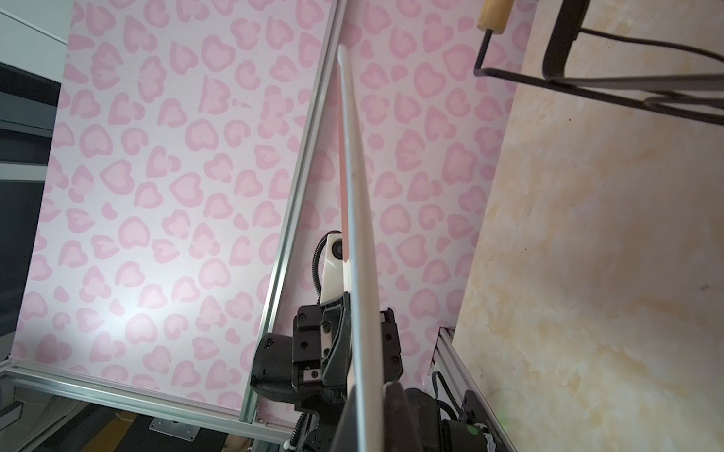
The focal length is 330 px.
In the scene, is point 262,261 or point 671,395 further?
point 262,261

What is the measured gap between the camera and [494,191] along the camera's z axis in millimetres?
625

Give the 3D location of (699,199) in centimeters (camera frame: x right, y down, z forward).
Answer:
(25.7, -1.9, 23.9)

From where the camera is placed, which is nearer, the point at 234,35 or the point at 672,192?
the point at 672,192

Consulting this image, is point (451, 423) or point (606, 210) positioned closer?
point (606, 210)

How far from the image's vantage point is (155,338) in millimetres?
773

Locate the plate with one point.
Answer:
[361, 252]

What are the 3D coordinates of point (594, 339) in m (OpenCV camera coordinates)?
(0.225, 0.102, 0.310)

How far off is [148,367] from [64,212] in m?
0.375

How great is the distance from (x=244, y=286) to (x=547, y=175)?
25.37 inches

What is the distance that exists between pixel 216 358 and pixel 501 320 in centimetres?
63.5

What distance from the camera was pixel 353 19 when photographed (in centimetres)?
69.8

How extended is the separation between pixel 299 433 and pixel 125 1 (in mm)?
858

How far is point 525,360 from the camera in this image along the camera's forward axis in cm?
41.3

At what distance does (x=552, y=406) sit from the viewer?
34.7 cm

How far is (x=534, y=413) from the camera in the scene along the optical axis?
0.373 m

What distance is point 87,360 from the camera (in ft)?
2.552

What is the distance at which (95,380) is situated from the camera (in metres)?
0.782
